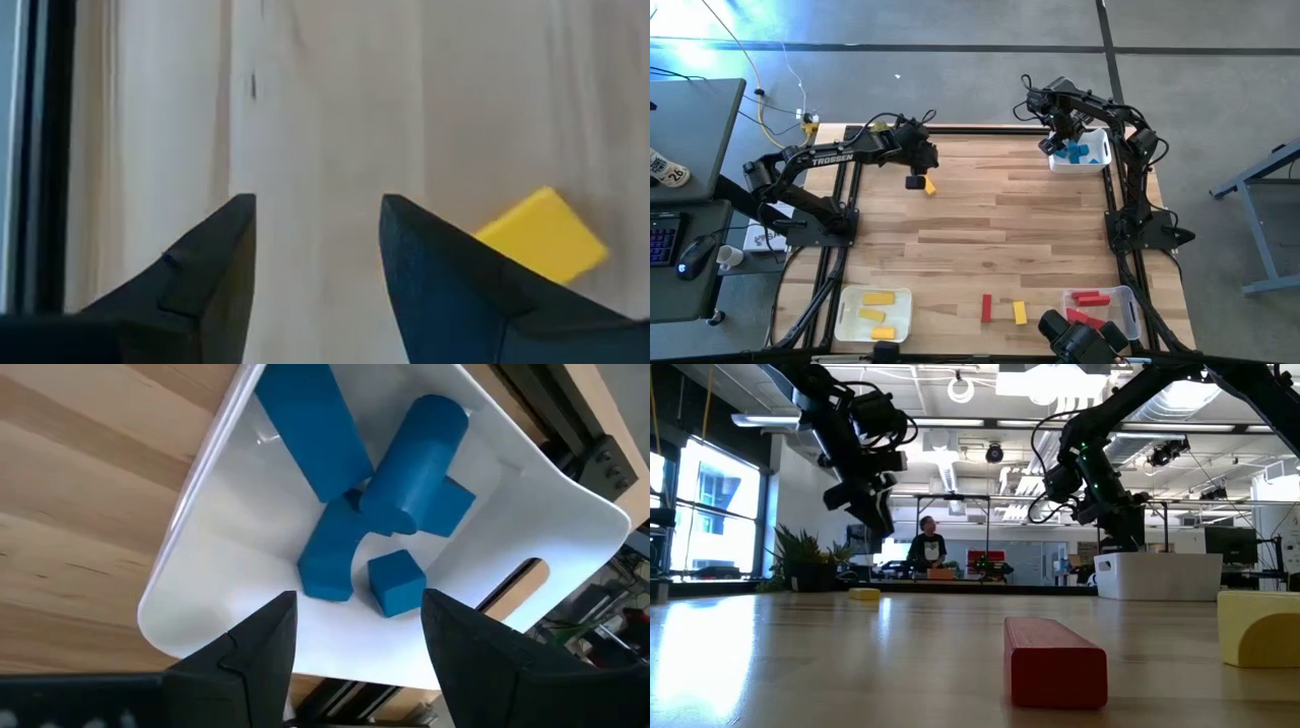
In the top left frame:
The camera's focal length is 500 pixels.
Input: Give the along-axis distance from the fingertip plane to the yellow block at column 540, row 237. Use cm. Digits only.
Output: 5.5
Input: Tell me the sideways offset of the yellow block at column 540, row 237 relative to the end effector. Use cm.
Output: right by 8.2
